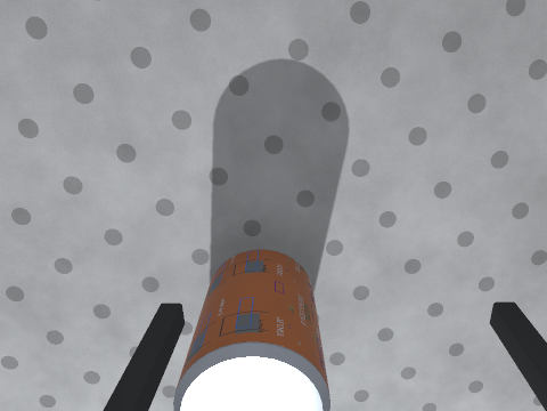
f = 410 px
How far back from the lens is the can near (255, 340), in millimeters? Roughly 185 mm from the viewpoint.
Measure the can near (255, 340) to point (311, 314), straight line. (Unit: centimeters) I'd say 5.7 cm.
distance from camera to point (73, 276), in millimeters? The camera is 293 mm from point (73, 276).
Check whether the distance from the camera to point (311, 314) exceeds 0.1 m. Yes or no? Yes.
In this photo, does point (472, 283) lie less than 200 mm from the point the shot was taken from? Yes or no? No.
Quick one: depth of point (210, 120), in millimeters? It's 258 mm away.
